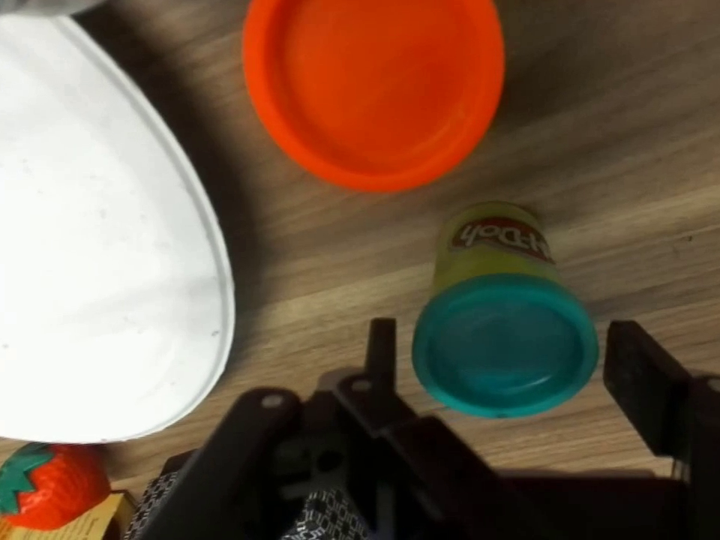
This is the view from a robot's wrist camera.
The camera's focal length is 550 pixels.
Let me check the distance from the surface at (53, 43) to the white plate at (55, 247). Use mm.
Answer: 89 millimeters.
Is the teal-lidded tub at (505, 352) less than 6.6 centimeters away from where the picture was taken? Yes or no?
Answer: No.
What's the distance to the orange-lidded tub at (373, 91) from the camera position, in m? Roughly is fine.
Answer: 0.11 meters.
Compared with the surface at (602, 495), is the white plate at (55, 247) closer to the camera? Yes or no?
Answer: No.
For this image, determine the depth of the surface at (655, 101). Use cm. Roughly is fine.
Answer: 15 centimeters.
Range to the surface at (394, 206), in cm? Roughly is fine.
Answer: 19 centimeters.
